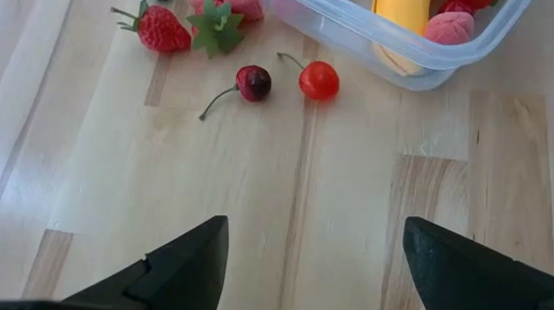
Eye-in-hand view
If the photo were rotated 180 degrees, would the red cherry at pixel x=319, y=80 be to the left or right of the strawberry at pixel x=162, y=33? left
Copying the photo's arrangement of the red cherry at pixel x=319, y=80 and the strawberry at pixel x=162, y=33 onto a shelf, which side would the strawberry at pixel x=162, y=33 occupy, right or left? left
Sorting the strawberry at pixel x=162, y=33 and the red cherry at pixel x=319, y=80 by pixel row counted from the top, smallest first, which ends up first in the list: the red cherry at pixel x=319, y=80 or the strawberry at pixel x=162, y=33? the strawberry
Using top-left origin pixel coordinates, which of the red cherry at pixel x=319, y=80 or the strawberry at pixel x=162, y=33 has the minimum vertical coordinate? the strawberry
